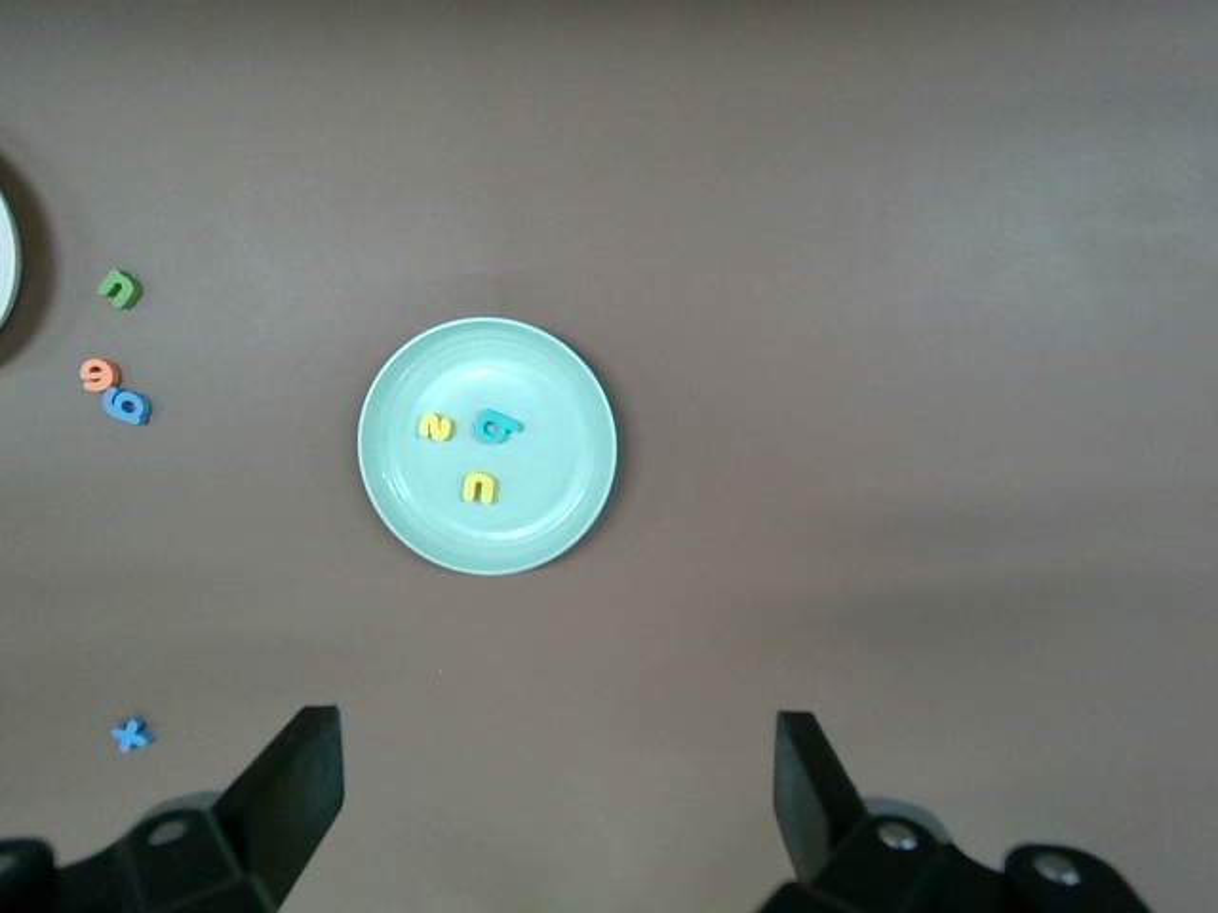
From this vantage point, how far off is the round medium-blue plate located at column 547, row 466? roughly 0.586 metres
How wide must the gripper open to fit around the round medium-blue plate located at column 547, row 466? roughly 0.199 metres
